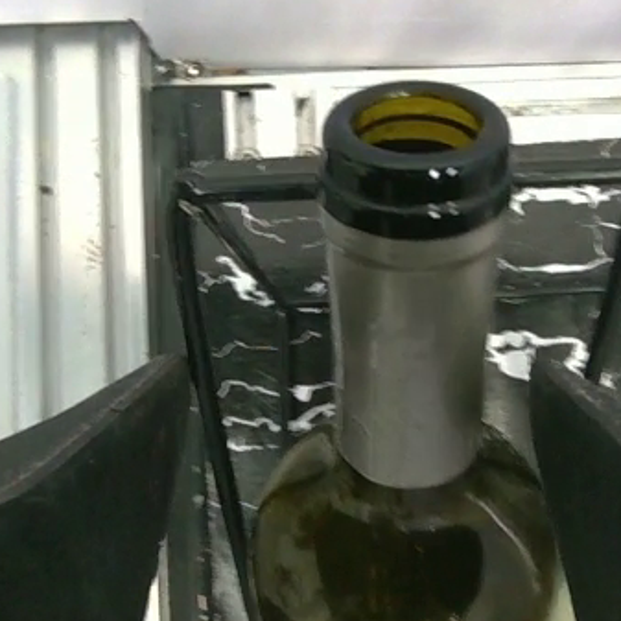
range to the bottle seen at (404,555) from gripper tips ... 0.039m
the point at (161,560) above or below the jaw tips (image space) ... below
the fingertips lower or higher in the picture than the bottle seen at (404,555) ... higher
